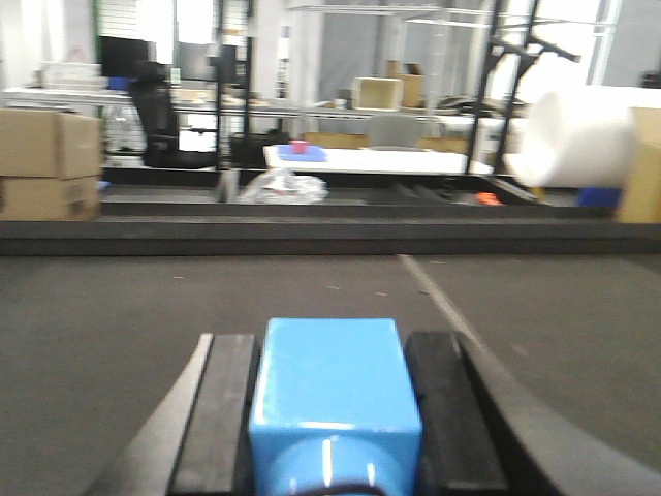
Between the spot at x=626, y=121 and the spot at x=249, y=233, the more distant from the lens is the spot at x=626, y=121.
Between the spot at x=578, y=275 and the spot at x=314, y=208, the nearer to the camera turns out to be the spot at x=578, y=275.
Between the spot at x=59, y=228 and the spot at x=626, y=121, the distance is 148.8cm.
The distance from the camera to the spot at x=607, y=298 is 98.8cm.
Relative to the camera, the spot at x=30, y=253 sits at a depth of 103.3cm.
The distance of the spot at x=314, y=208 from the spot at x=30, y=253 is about 64.8cm.
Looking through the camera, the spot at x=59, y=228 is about 102.0cm away.
